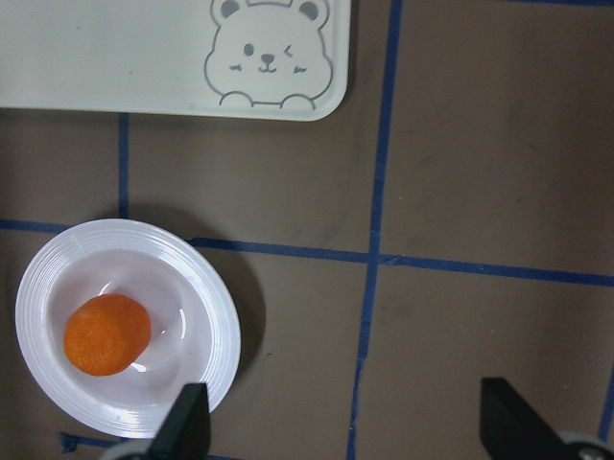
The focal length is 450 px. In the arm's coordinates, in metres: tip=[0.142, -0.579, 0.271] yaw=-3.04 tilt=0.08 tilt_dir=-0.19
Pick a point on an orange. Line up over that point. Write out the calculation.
Orange: at (107, 333)
Going straight down, the gripper lands at: (344, 265)
Gap right in the picture ≈ -0.210 m
Gap up in the picture ≈ -0.049 m
Picture right, in the arm's axes = (cos(yaw), sin(yaw)) = (cos(-3.04), sin(-3.04)) = (-0.995, -0.101)
Picture up, in the arm's axes = (-sin(yaw), cos(yaw)) = (0.101, -0.995)
Move = gap right × picture right + gap up × picture up = -0.210 × (-0.995, -0.101) + (-0.049) × (0.101, -0.995) = (0.204, 0.070) m
Target = tip + move = (0.142, -0.579) + (0.204, 0.070) = (0.346, -0.509) m
Length of the move = √(0.204² + 0.070²) = 0.216 m
Lined up to begin with (within 0.02 m)? 0.216 ≥ 0.02, so no
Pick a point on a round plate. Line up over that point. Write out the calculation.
Round plate: at (132, 259)
Going straight down, the gripper lands at: (344, 265)
Gap right in the picture ≈ -0.202 m
Gap up in the picture ≈ 0.012 m
Picture right, in the arm's axes = (cos(yaw), sin(yaw)) = (cos(-3.04), sin(-3.04)) = (-0.995, -0.101)
Picture up, in the arm's axes = (-sin(yaw), cos(yaw)) = (0.101, -0.995)
Move = gap right × picture right + gap up × picture up = -0.202 × (-0.995, -0.101) + 0.012 × (0.101, -0.995) = (0.202, 0.008) m
Target = tip + move = (0.142, -0.579) + (0.202, 0.008) = (0.344, -0.571) m
Length of the move = √(0.202² + 0.008²) = 0.202 m
Lined up to begin with (within 0.02 m)? 0.202 ≥ 0.02, so no
